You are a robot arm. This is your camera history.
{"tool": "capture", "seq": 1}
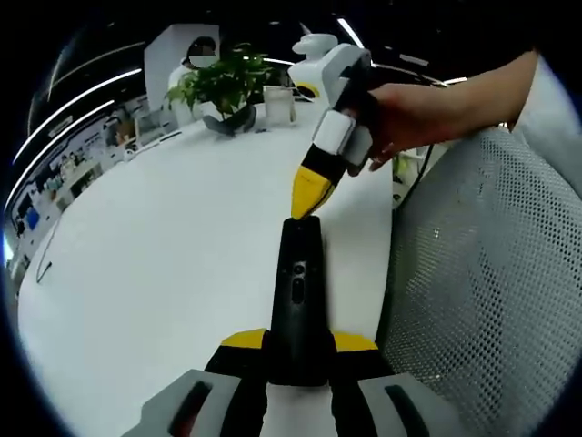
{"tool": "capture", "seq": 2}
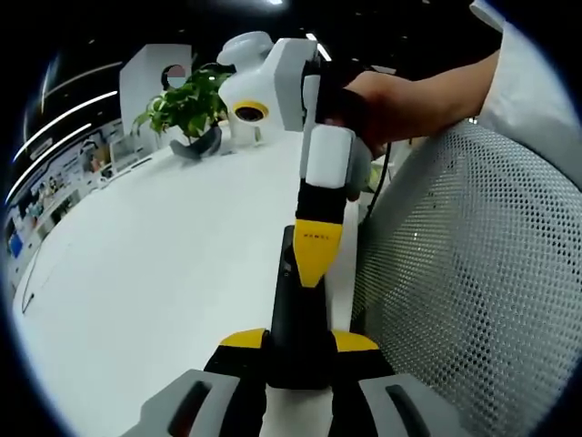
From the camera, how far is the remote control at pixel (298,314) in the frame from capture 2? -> 11.3 centimeters
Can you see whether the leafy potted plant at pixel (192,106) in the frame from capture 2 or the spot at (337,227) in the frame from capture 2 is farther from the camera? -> the leafy potted plant at pixel (192,106) in the frame from capture 2
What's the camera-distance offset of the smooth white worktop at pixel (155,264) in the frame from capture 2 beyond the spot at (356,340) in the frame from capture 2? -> 9.0 centimeters
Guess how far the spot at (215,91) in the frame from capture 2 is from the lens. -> 43.5 centimeters
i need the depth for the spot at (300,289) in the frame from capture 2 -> 12.6 centimeters
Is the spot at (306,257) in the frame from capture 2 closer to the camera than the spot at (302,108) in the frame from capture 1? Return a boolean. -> true
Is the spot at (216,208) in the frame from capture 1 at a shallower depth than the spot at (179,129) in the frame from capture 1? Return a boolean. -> true
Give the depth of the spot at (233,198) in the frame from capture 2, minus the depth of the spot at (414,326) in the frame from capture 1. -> 18.0 centimeters
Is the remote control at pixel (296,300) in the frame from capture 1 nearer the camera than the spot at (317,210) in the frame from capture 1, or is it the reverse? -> the remote control at pixel (296,300) in the frame from capture 1
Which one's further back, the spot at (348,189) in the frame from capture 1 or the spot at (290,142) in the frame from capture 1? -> the spot at (290,142) in the frame from capture 1
